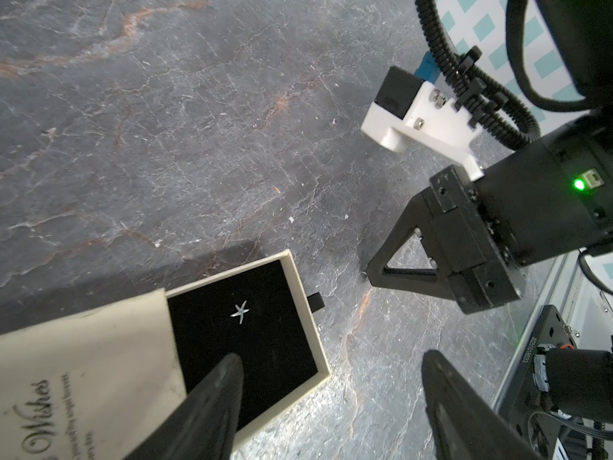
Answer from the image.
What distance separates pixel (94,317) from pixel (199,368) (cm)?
4.7 cm
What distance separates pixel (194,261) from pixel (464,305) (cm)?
15.9 cm
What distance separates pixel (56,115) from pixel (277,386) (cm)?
19.0 cm
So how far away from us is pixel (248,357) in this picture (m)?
0.146 m
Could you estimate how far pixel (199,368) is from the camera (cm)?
12.9 cm
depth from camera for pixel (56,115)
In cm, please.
15.8 cm
